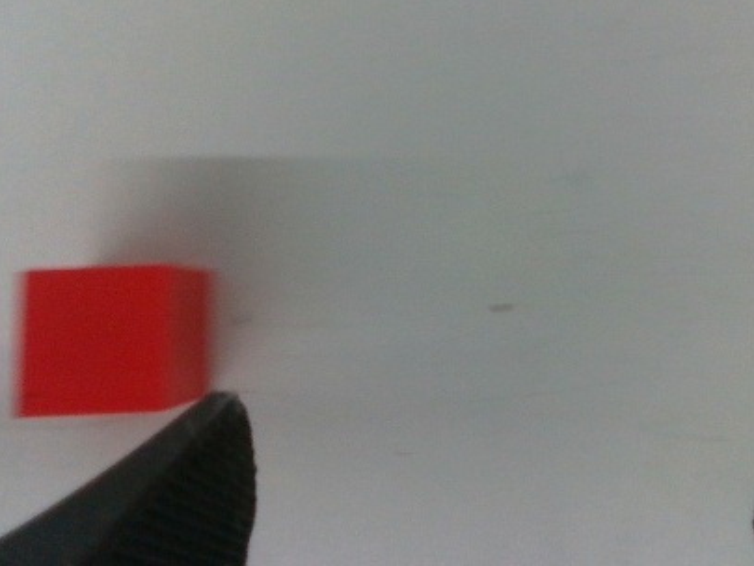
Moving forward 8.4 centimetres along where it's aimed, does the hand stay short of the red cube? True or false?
True.

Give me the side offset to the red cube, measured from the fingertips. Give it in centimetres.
Left 12.1 centimetres.

